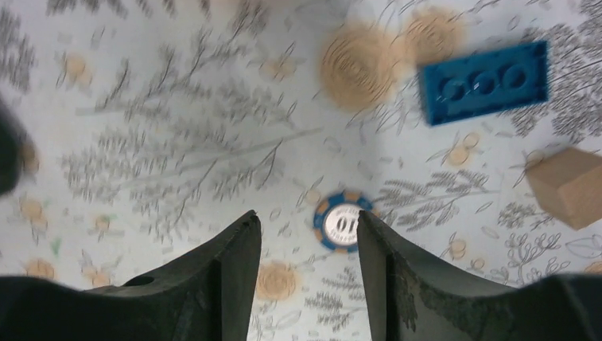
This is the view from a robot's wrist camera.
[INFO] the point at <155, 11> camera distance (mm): 182
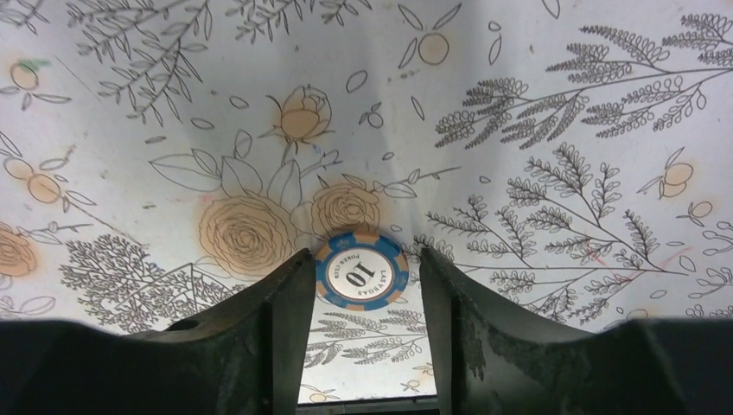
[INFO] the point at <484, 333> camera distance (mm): 68
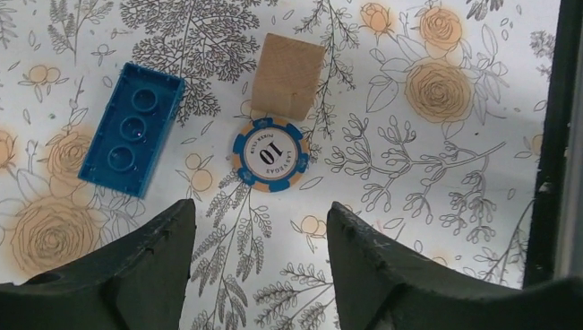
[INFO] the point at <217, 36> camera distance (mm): 216
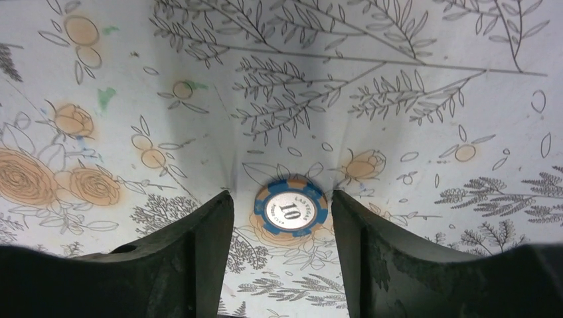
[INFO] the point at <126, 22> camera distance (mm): 110
